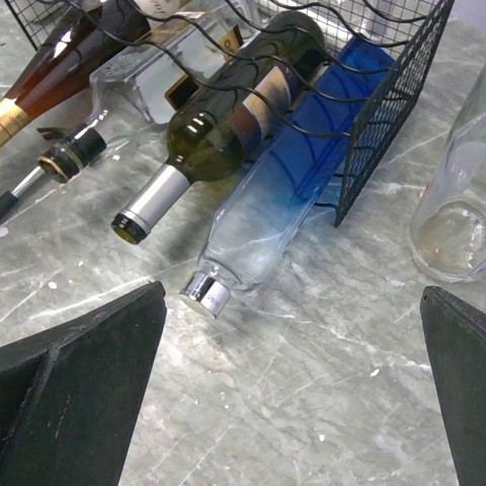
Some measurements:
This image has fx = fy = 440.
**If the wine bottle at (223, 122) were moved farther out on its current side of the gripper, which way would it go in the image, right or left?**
Left

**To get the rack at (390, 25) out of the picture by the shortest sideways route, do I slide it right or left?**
Right

